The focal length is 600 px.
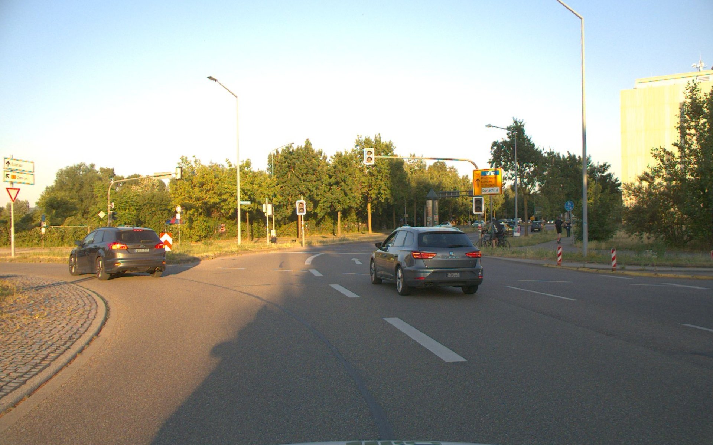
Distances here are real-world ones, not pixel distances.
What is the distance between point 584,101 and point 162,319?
20446 millimetres

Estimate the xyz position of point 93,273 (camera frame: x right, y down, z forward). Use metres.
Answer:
(-8.77, 1.71, 19.53)

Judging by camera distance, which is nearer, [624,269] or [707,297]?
[707,297]

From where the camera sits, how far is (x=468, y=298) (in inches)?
471

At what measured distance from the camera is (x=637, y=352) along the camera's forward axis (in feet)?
22.8

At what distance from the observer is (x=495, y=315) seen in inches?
387

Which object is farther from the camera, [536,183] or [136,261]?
[536,183]

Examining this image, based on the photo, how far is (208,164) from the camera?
63777 mm

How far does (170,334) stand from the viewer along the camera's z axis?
325 inches

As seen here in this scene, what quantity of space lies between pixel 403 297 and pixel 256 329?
4393mm

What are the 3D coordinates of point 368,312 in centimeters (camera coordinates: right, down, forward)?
(10, 151, 1016)

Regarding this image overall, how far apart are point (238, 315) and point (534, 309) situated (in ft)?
16.5

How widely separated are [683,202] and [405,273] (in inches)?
879

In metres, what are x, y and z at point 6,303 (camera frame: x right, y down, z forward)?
(-6.42, 1.46, 10.82)

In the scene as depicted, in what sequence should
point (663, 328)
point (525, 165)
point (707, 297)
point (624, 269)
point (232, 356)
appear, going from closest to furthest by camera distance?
point (232, 356) < point (663, 328) < point (707, 297) < point (624, 269) < point (525, 165)

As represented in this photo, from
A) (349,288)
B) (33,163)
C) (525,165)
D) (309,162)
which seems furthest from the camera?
(309,162)

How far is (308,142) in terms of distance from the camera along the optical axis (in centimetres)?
6931

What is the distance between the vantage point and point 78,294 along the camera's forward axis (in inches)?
495

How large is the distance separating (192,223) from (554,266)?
4660cm

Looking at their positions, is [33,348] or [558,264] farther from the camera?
[558,264]

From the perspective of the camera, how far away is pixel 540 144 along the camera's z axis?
60.2m

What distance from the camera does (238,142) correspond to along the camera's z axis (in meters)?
39.1

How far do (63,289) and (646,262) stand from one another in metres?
18.6
